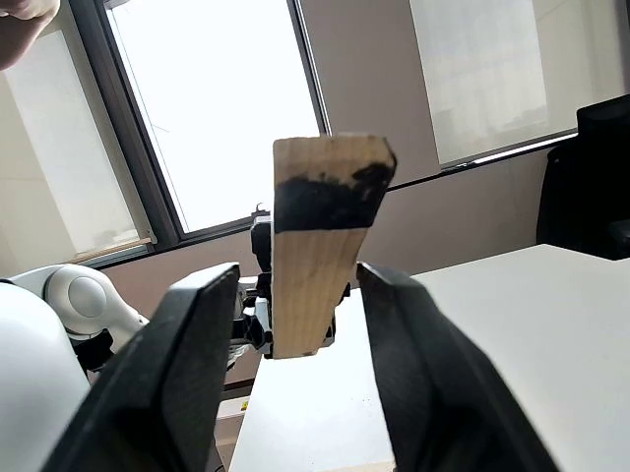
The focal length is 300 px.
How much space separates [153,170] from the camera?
1377mm

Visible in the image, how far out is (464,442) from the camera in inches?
2.14

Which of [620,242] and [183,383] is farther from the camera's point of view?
[620,242]

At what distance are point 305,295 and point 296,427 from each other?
39.6 centimetres

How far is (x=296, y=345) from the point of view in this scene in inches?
5.62

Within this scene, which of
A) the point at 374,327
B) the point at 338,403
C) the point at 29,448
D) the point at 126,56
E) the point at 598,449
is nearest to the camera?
the point at 374,327

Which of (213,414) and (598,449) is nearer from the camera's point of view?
(213,414)

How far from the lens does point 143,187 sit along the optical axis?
138.2 centimetres

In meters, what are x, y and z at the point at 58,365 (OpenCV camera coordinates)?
(-0.173, 0.078, 0.206)

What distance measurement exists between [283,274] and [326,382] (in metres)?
0.46

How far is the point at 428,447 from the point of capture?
6.0cm

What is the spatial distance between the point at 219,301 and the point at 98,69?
64.84 inches

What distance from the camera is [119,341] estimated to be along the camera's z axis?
32.2cm

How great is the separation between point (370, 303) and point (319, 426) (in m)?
0.40

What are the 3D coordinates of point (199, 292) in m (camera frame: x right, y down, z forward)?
(-0.029, 0.010, 0.078)

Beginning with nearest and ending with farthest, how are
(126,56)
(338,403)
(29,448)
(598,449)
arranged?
(29,448)
(598,449)
(338,403)
(126,56)

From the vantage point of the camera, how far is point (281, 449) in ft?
1.31

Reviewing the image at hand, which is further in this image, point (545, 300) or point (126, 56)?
point (126, 56)

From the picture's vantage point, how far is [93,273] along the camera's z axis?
296 mm

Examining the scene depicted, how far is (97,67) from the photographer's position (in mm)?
1248

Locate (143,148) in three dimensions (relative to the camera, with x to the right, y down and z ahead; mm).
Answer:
(-744, -468, 1345)

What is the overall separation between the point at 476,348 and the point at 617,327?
1.836 feet

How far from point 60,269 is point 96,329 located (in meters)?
0.07
